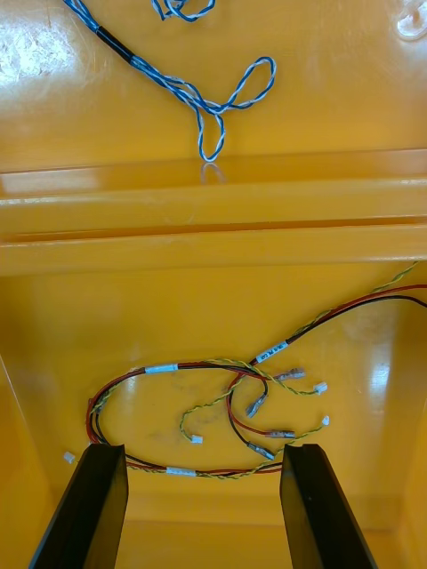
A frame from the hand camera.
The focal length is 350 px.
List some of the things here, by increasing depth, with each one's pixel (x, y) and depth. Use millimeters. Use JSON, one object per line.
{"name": "yellow plastic bin", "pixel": [120, 252], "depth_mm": 144}
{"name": "blue white twisted cable", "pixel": [173, 7], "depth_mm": 157}
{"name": "blue white twisted cable", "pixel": [185, 92], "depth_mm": 169}
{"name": "red black wire harness", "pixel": [95, 434], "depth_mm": 276}

